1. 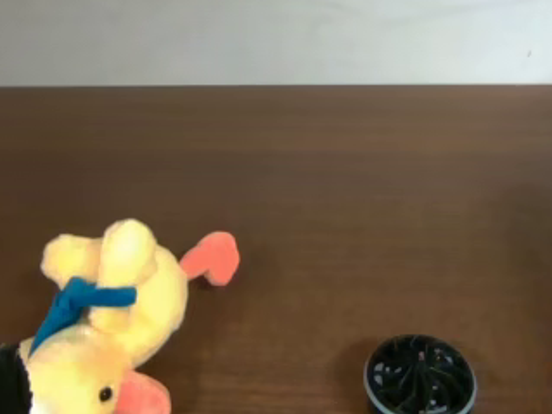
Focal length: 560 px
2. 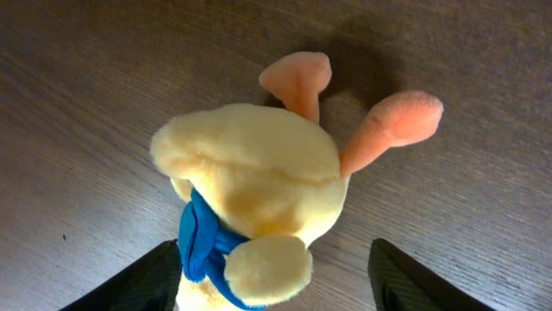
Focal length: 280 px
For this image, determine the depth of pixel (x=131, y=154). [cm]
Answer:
18.4
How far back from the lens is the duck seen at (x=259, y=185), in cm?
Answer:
10.0
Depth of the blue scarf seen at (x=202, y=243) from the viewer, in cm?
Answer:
11.0
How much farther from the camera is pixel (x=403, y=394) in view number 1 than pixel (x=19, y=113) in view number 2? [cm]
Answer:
6.3
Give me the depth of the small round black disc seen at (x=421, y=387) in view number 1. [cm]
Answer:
26.4
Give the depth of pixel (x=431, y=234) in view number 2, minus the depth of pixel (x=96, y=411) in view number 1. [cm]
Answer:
-10.7
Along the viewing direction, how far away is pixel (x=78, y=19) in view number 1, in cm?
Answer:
62.4
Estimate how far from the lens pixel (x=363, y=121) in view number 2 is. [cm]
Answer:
11.0
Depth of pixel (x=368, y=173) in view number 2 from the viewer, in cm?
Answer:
14.9
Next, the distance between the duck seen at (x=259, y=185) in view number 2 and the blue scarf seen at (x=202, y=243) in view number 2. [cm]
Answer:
3.5
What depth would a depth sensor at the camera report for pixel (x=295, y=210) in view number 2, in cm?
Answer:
10.2
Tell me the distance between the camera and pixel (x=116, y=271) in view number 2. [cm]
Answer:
21.1
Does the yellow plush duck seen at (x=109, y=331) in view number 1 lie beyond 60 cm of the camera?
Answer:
no
